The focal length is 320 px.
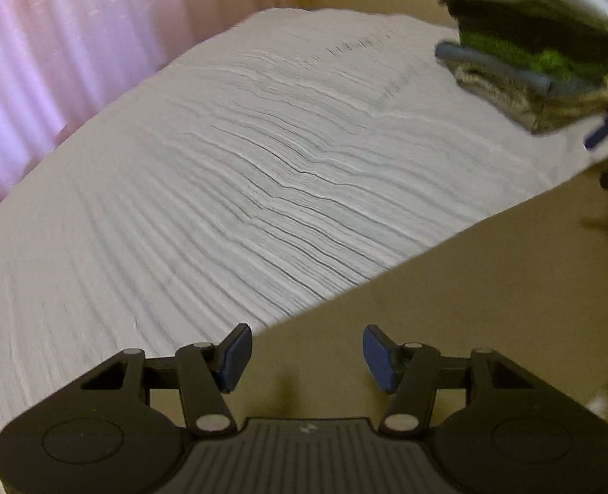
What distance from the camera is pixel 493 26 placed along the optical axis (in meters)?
0.33

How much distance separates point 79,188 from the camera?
44.7 centimetres

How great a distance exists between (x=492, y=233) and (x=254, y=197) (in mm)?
245

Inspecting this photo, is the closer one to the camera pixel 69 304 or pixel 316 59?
pixel 69 304

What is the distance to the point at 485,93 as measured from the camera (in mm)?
423

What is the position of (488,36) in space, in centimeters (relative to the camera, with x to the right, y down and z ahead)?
(27.7, -32.8, 35.6)

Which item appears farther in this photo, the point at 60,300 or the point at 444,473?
the point at 60,300

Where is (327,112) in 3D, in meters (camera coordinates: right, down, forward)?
(0.033, -0.190, 0.429)

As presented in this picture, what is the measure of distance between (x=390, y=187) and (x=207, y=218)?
0.645ft

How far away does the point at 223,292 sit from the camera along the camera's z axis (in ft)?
0.91

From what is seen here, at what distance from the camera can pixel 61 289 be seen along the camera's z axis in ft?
1.04

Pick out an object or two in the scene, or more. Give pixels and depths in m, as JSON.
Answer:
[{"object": "bed", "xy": [227, 185], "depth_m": 0.366}, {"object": "olive trousers", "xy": [507, 322], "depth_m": 0.212}]

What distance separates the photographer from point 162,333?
0.854 ft

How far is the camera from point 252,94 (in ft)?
1.65

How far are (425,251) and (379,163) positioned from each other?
12.8 centimetres

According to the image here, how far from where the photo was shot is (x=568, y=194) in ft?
0.91

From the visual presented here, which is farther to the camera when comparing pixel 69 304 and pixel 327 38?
pixel 327 38

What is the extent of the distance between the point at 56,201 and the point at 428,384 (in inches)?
24.28
